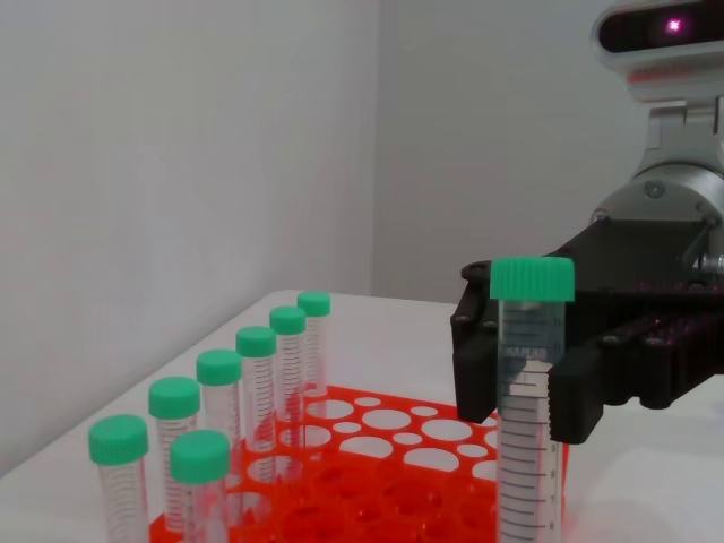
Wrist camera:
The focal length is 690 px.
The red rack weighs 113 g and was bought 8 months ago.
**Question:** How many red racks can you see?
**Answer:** One

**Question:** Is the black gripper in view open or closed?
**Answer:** It is closed around a tube.

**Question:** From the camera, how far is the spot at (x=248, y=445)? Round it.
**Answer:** 37 centimeters

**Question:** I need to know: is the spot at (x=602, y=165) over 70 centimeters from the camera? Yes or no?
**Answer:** yes

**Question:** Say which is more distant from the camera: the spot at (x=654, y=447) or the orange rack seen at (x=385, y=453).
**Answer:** the spot at (x=654, y=447)

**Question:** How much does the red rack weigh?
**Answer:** 113 g

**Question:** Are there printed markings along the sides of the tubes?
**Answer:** Yes, the tubes have printed markings along their sides.

